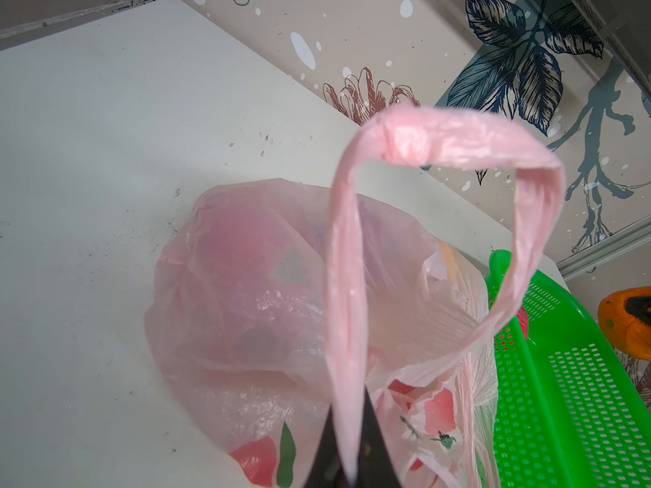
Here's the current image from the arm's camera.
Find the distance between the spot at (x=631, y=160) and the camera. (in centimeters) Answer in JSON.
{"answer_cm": 57}
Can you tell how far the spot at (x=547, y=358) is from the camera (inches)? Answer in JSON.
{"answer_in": 18}
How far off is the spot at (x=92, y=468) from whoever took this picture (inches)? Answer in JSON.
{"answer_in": 7}
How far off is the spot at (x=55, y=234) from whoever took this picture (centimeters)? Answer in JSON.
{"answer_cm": 22}
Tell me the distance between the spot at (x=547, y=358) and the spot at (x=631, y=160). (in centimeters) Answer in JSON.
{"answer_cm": 50}
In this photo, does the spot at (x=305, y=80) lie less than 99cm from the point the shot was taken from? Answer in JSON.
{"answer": true}
